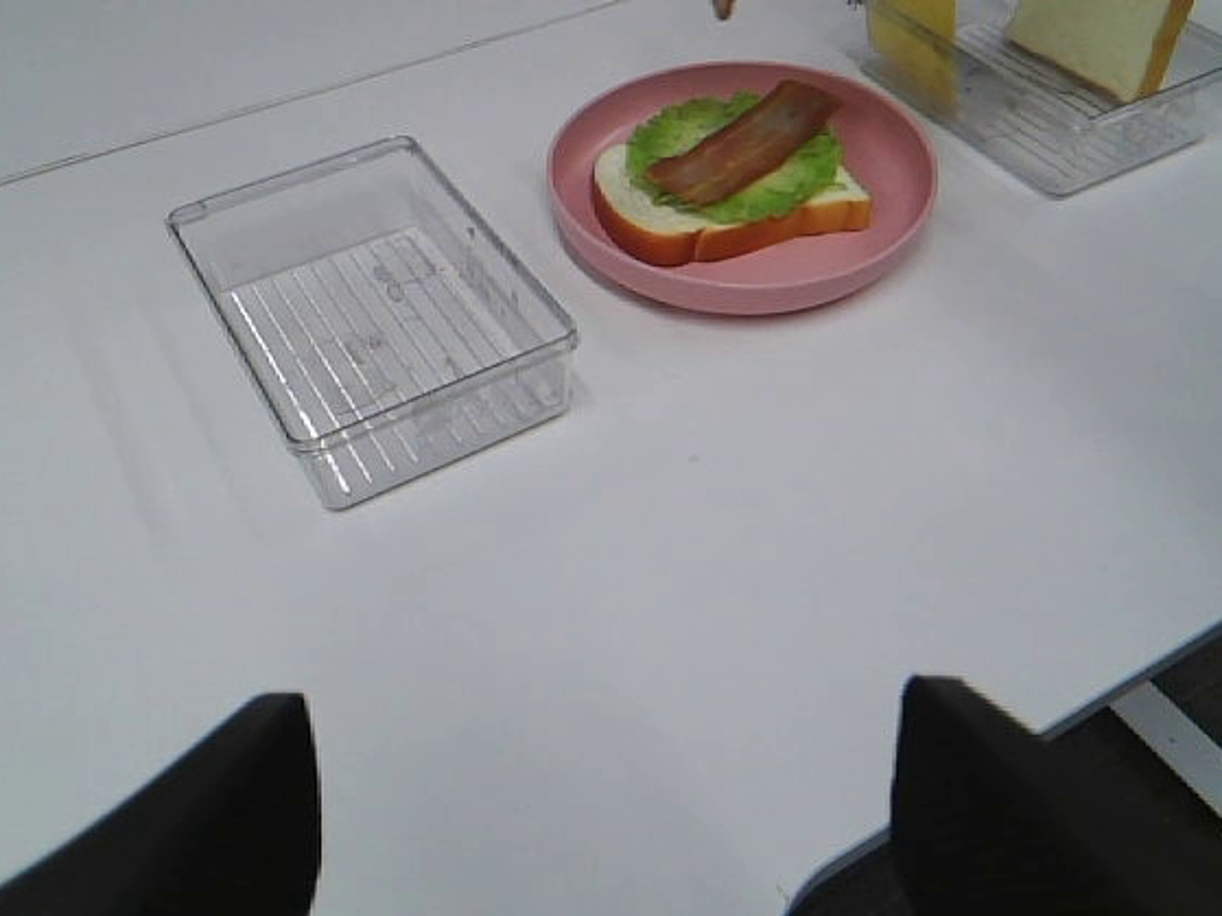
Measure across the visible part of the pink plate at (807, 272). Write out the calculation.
Physical size ~ 20.5 cm
Edge pixels: (551, 188), (934, 188)
Size in the image = 934 - 551 = 383 px
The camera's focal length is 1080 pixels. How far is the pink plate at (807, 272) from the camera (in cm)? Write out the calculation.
Depth = focal length * physical size / size in the image = 1080 * 20.5 / 383 = 57.8 cm
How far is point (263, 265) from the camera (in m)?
0.578
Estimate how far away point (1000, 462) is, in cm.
47.8
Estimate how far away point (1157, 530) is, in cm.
45.1
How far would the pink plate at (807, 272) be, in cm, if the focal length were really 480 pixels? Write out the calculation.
Depth = focal length * physical size / size in the image = 480 * 20.5 / 383 = 25.7 cm
